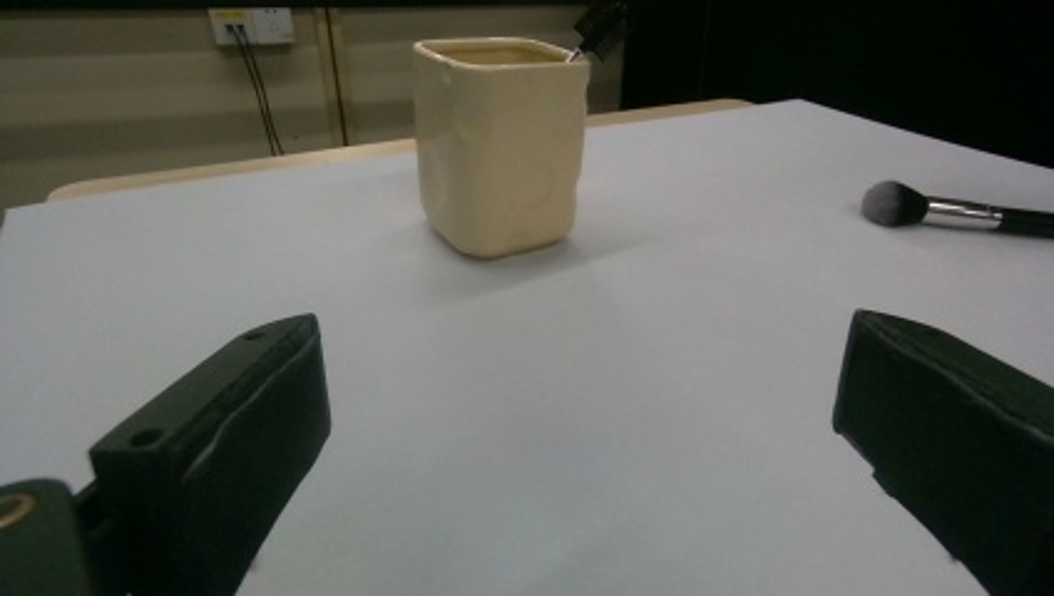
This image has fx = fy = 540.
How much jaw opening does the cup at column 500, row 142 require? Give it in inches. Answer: 3.7 in.
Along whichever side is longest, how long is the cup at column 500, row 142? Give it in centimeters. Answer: 13.6 cm.
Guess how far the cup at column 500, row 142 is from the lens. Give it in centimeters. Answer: 27.6 cm.
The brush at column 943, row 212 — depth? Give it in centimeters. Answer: 38.1 cm.
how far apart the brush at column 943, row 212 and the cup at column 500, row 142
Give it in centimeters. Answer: 32.8 cm.
